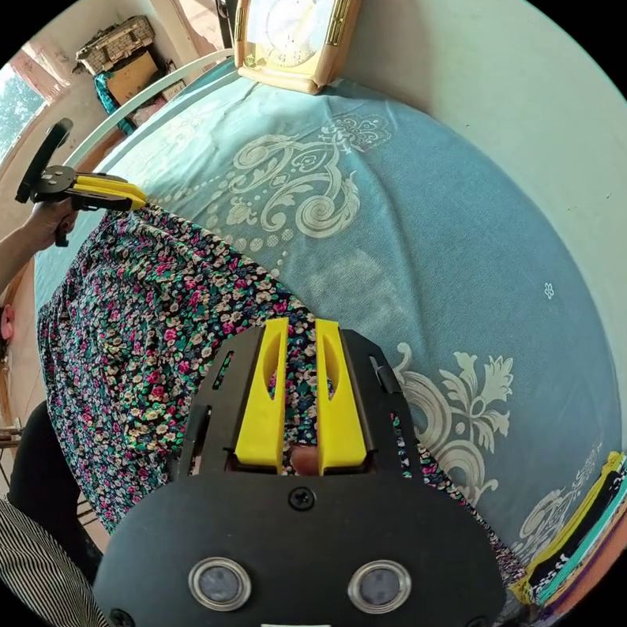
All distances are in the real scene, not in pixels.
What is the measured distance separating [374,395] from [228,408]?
0.05 metres

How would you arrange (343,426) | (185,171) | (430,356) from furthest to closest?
1. (185,171)
2. (430,356)
3. (343,426)

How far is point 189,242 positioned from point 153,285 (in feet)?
0.23

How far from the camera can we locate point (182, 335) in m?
0.22

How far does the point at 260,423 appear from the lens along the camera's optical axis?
6.4 cm

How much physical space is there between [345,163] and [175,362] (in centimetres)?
31.9

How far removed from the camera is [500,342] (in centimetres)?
19.6

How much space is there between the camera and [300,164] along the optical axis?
10.44 inches

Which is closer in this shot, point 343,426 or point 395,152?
point 343,426

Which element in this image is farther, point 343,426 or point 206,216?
point 206,216

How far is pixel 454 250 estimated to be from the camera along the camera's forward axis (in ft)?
0.72

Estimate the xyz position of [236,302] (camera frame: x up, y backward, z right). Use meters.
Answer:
(0.013, -0.224, -0.081)

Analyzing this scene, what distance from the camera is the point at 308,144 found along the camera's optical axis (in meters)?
0.27

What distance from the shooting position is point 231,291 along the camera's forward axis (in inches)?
8.91

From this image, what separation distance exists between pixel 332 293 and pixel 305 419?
0.13 metres

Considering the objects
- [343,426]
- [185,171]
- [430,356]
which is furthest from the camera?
[185,171]

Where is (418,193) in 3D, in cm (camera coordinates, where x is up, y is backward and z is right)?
(15.0, -23.8, 13.2)

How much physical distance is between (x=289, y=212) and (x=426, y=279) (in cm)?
17.3

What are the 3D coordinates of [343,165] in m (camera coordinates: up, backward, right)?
(0.195, -0.257, 0.041)

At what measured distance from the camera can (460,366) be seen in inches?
7.74

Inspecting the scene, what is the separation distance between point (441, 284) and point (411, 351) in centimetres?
8.1

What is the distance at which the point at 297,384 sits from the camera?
20.2 centimetres
